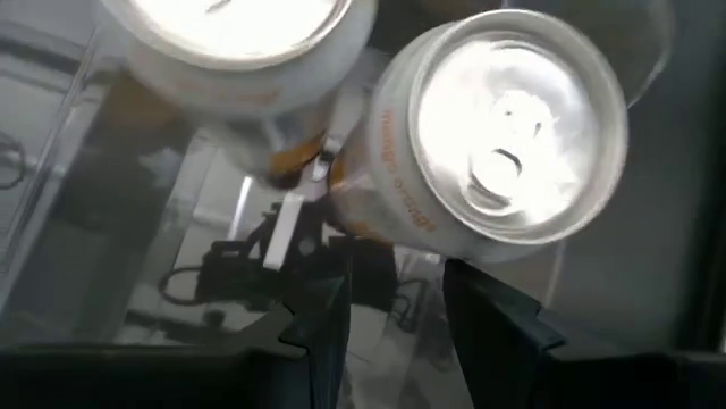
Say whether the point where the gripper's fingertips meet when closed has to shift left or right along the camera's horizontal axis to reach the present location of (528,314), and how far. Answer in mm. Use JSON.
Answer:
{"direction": "right", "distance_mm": 21}

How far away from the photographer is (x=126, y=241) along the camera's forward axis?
0.582 feet

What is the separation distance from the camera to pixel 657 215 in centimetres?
24.4

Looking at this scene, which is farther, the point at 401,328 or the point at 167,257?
the point at 401,328

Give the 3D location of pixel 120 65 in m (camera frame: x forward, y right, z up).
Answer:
(0.180, -0.120, 0.070)

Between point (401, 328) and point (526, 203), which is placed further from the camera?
point (401, 328)

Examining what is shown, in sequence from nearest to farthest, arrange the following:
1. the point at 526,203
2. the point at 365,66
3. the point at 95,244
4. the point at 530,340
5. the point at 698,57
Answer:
the point at 530,340 → the point at 526,203 → the point at 95,244 → the point at 365,66 → the point at 698,57

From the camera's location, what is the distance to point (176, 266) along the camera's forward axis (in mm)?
181

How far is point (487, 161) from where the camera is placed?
0.269 ft

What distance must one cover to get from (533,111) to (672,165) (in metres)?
0.235

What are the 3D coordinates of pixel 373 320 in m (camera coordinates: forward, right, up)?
(0.201, 0.005, -0.062)

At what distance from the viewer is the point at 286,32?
72 mm

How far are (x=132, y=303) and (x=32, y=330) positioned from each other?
43mm

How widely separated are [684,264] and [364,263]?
22.3 cm

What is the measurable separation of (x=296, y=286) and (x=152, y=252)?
7.2cm

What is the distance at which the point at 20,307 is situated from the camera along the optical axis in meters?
0.168

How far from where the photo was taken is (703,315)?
249mm

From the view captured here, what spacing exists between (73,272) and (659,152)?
0.352m

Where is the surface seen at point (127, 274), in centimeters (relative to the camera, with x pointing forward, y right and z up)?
(17.7, -11.5, -3.3)

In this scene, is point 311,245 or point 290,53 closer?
point 290,53

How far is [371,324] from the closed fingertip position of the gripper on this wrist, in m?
0.102

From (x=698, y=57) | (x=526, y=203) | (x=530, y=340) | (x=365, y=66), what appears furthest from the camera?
(x=698, y=57)

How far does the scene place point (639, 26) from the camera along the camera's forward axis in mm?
248

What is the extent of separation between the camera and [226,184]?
18.7 cm

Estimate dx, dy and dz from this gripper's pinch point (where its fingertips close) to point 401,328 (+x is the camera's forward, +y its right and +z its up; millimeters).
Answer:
(95, 10, -49)

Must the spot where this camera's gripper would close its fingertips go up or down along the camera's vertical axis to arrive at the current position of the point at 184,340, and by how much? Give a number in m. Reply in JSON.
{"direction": "down", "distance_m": 0.047}

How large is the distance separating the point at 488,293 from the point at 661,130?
0.252m
